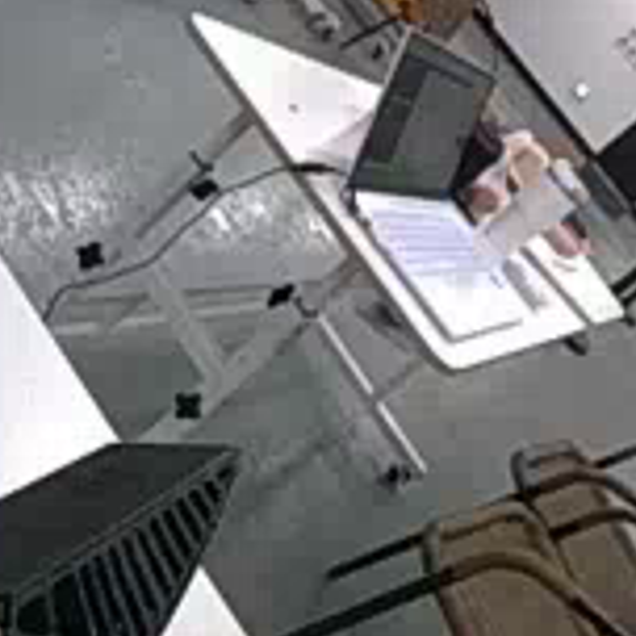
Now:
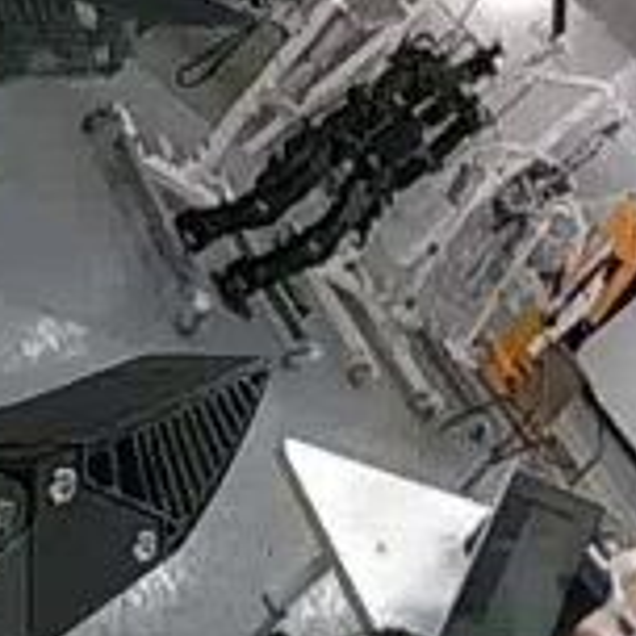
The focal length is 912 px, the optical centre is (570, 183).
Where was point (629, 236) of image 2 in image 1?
out of view
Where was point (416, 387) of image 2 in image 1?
[311, 8]
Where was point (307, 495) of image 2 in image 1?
[219, 60]
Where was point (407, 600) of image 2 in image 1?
[322, 146]
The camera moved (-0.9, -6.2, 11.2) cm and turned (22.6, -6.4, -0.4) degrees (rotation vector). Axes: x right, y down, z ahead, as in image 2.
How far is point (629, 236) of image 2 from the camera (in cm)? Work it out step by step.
Match in image 1: out of view, so can't triangulate
Depth ≈ 664.4 cm
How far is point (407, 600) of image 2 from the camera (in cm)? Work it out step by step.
Match in image 1: (322, 146)
Lens distortion: small
With the camera's turn undone = (322, 146) rotated by (-22.6, 6.4, 0.4) degrees = (417, 515)
Disparity in y = 515 - 600 = -85 px
Pixels from centre = 515 - 183 = 332 px
Depth = (focal length × move down - pixels from centre × move ahead) / disparity = (912 × (-6.2) - 332 × 11.2) / (-85) = (-5654.4 - 3718.4) / (-85) = -9372.8 / (-85) = 110.3 cm
